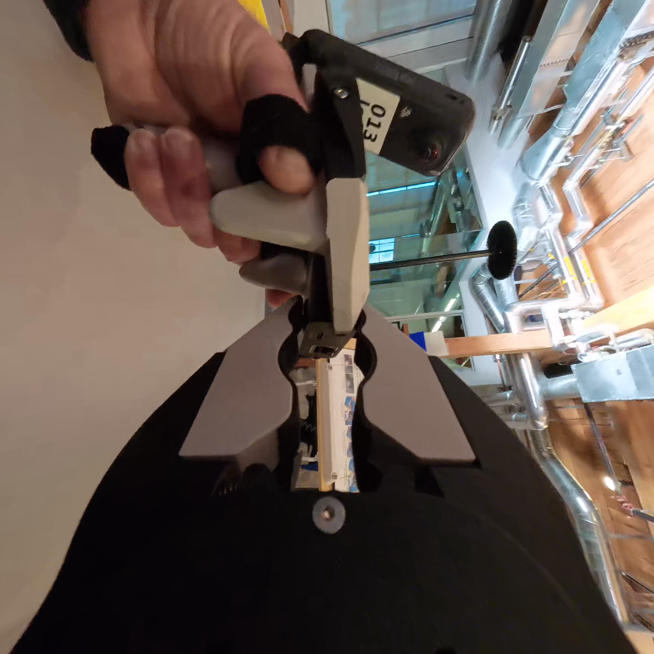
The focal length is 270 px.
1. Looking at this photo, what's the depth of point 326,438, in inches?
approx. 19.5 inches
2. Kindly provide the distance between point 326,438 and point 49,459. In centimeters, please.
approx. 36.6 centimeters
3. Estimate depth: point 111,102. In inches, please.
approx. 5.4 inches
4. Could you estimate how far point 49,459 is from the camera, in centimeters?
approx. 22.1 centimeters
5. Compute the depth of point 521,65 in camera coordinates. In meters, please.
approx. 2.927 meters
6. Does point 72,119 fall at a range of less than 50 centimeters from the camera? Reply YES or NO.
YES
